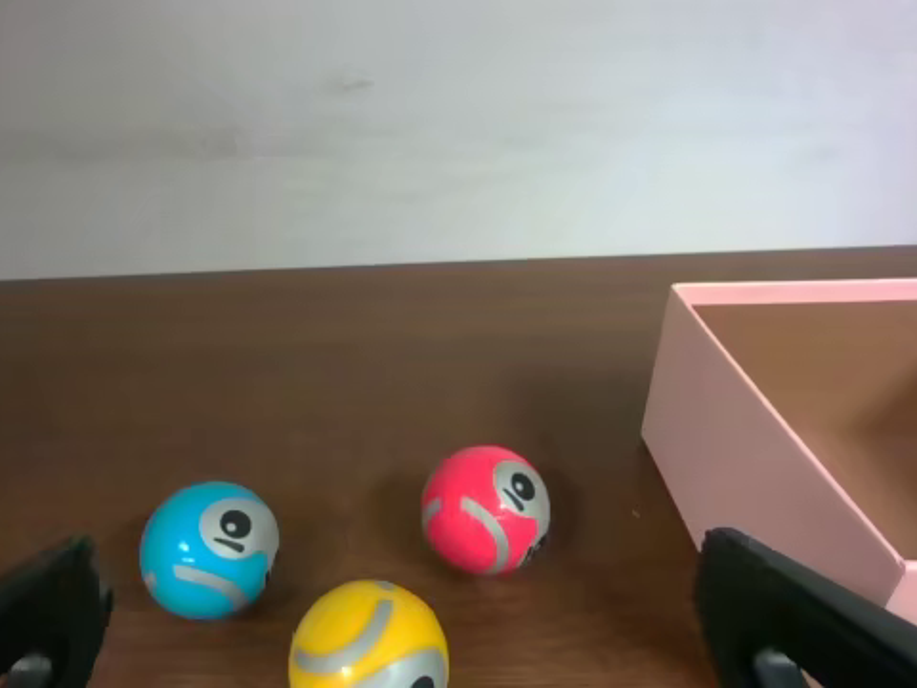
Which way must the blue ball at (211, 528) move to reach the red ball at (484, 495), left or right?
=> right
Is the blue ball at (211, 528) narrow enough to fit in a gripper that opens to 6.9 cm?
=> Yes
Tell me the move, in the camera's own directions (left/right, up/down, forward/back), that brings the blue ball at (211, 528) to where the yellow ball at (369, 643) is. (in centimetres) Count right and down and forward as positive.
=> (6.8, 2.5, -4.5)
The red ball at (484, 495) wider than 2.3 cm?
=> Yes
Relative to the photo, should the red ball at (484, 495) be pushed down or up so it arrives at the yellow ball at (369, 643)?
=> down
